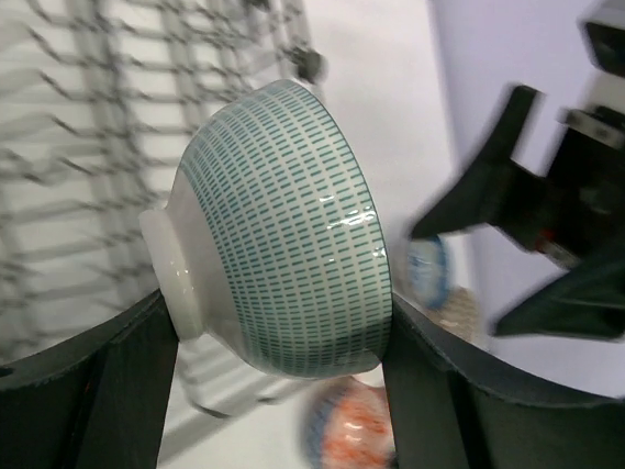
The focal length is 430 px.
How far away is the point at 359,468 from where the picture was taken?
0.49 meters

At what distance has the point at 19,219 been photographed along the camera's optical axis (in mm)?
297

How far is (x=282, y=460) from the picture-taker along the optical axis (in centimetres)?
45.6

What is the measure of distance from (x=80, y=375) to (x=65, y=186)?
0.29m

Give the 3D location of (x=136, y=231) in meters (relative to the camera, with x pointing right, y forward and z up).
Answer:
(-0.149, 0.359, 0.003)

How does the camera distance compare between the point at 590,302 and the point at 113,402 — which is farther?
the point at 590,302

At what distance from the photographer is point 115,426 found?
0.288ft

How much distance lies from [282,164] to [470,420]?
7.2 centimetres

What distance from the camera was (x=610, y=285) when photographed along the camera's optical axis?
0.22 metres

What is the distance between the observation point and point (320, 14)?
1.867 feet

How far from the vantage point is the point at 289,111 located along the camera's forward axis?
117mm

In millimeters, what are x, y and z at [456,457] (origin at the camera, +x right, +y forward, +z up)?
(25, 73, -38)

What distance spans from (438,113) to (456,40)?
6.07 inches

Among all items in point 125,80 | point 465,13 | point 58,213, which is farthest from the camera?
point 465,13

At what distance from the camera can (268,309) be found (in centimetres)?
11.5

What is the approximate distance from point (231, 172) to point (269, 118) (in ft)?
0.06

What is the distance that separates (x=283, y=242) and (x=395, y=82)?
0.65 m

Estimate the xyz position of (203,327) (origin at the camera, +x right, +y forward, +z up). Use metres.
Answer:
(-0.034, 0.131, -0.029)

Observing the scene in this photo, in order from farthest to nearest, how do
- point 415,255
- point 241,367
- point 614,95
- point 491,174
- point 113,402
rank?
point 415,255 → point 241,367 → point 491,174 → point 614,95 → point 113,402

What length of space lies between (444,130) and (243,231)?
77.3 centimetres

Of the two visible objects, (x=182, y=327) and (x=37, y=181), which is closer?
(x=182, y=327)

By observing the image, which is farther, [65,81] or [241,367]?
[241,367]

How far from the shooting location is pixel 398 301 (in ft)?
0.42
